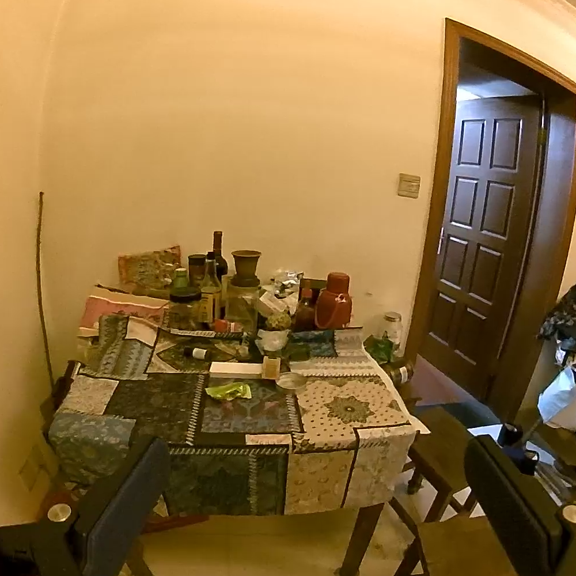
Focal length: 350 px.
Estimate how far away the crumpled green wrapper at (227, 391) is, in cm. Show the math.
Actual span ≈ 9.4 cm
Edge pixels: (207, 394), (251, 389)
Span in pixels = √((251 − 207)² + (394 − 389)²) = 44 px
Depth = focal length × actual span ÷ span in pixels = 350 × 9.4 ÷ 44 = 74.8 cm
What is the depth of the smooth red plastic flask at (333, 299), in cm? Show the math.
Actual span ≈ 15.5 cm
Edge pixels: (333, 272), (333, 329)
Span in pixels = 329 − 272 = 57 px
Depth = focal length × actual span ÷ span in pixels = 350 × 15.5 ÷ 57 = 95.2 cm
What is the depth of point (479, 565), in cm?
61.8
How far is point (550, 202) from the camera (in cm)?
142.3
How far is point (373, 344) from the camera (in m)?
1.28
